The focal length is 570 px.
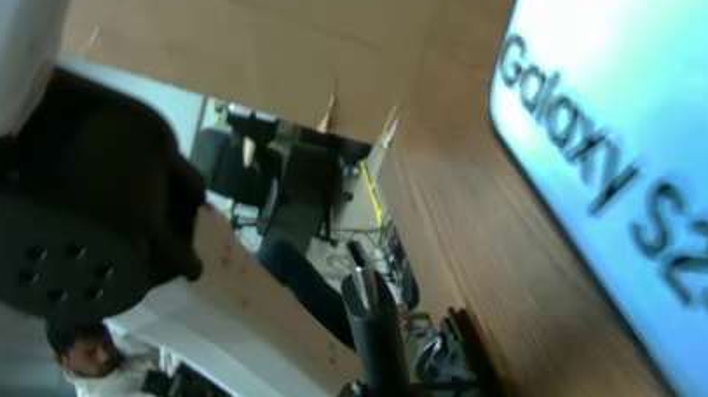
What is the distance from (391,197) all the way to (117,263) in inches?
25.33

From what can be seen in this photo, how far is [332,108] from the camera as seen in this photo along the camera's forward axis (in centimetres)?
90.1

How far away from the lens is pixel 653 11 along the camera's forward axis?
0.412m

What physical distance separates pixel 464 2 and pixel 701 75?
441 millimetres

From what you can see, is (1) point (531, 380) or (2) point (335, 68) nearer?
(1) point (531, 380)

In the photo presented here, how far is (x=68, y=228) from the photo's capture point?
20.9cm

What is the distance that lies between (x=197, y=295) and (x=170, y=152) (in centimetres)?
6.3

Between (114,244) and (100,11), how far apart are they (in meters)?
0.682

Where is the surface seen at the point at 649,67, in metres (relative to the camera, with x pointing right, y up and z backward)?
(0.220, 0.098, -0.403)

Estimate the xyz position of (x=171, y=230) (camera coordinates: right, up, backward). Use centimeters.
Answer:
(-7.2, -1.3, -23.2)

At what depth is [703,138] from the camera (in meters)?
0.344

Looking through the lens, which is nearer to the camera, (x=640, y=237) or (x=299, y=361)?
(x=299, y=361)

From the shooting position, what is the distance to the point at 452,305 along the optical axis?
599 millimetres

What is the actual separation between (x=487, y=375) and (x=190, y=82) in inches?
23.72

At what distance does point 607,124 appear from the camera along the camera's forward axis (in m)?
0.432

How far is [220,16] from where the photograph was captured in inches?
31.99

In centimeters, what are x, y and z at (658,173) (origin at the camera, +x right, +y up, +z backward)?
(21.1, 1.8, -37.3)

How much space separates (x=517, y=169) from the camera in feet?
1.771

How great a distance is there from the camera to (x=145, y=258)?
0.725 feet

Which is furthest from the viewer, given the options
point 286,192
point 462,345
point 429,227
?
point 286,192

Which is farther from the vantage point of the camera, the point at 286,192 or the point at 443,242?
the point at 286,192

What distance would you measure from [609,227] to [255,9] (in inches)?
23.43

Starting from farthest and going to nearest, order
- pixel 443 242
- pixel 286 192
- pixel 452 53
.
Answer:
pixel 286 192 > pixel 452 53 > pixel 443 242
